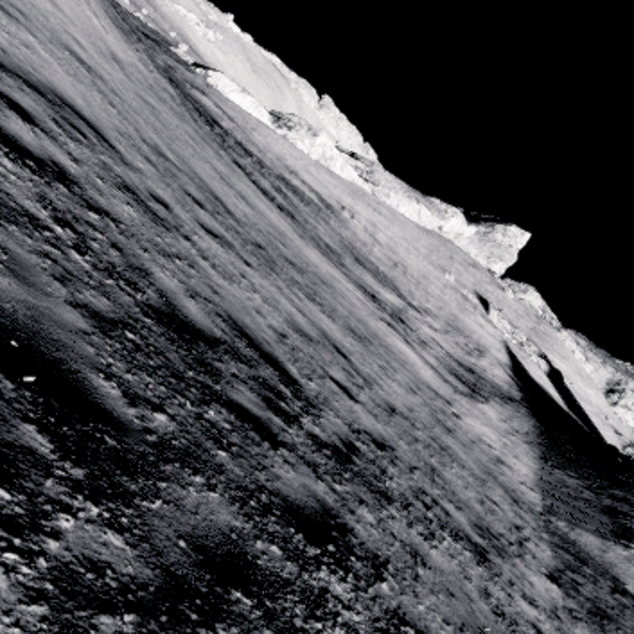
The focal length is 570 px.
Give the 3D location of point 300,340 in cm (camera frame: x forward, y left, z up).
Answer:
(883, 26, -33)

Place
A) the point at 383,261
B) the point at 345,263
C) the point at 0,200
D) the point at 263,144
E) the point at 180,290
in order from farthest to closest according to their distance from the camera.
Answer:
the point at 383,261 → the point at 263,144 → the point at 345,263 → the point at 180,290 → the point at 0,200

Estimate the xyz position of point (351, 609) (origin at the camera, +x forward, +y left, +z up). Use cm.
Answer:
(376, -21, -183)

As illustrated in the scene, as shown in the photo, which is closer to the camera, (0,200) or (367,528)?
(0,200)

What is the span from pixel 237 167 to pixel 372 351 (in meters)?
7.31

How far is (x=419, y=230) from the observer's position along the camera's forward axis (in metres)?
41.4

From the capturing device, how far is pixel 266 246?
39.9 feet

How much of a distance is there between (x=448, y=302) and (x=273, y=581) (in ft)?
101

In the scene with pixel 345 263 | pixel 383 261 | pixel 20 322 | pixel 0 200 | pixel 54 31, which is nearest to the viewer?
pixel 20 322

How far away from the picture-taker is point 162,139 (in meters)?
11.0

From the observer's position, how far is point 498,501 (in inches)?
491

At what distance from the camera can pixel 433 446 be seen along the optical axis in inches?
452

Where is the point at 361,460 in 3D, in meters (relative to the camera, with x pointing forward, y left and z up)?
(6.98, -0.52, -1.69)

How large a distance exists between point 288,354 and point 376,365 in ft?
17.3

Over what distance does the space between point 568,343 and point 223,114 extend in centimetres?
3570

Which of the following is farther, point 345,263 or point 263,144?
point 263,144

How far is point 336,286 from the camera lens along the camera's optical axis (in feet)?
52.6

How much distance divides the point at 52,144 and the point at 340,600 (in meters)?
5.08

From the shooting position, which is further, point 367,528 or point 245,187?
point 245,187

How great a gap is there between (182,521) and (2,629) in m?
1.23

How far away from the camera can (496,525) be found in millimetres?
10965

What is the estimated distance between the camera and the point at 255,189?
55.0 ft

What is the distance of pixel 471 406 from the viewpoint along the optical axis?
62.9 ft
